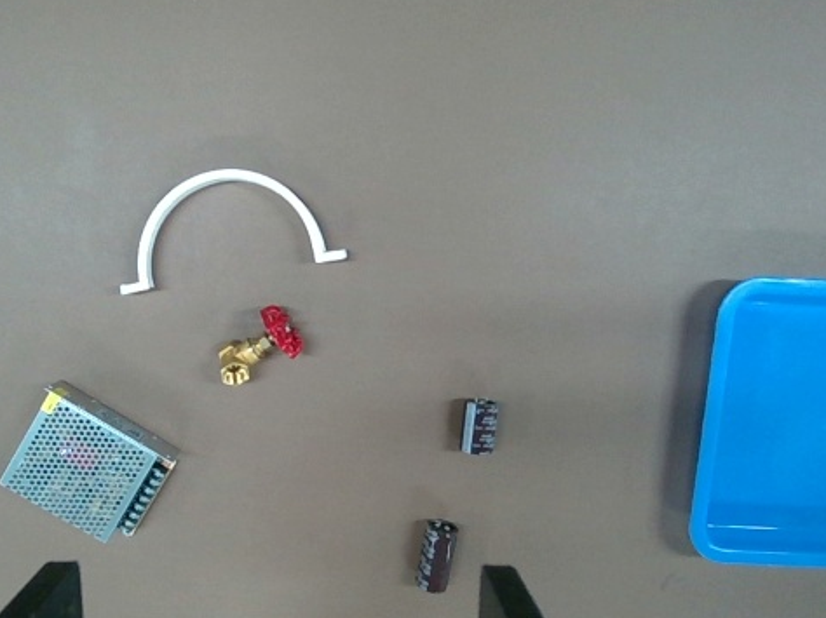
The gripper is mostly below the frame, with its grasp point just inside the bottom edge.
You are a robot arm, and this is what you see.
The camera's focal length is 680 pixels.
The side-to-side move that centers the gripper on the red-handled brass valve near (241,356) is 2.4 inches to the left.
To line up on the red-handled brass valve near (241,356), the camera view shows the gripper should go up.
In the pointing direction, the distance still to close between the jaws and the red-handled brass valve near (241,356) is 16.8 inches.
